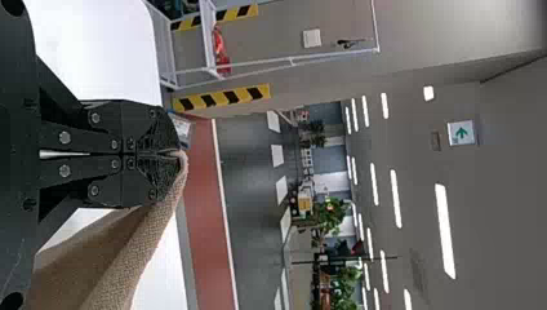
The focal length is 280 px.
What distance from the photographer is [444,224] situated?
373.3cm

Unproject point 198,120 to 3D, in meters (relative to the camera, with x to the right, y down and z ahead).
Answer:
(-0.747, -0.326, 2.761)

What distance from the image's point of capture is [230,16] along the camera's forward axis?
2142 millimetres

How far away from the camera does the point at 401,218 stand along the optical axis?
6.01m

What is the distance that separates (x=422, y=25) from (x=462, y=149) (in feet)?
5.97

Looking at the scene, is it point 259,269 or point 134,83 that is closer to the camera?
point 134,83

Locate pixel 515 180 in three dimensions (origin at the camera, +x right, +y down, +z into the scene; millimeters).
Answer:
(2017, 220, 2308)

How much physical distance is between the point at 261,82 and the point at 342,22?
724mm

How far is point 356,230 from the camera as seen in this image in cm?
1064.2

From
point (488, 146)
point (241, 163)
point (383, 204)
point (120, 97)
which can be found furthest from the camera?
point (383, 204)

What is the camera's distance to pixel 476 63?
1.95 m

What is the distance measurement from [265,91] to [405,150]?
4.00m

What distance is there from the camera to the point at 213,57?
187.6 centimetres

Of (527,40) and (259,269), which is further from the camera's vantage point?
(259,269)

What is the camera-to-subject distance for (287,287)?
6208 millimetres

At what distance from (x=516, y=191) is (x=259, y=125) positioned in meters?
4.29

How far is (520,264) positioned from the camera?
7.802ft
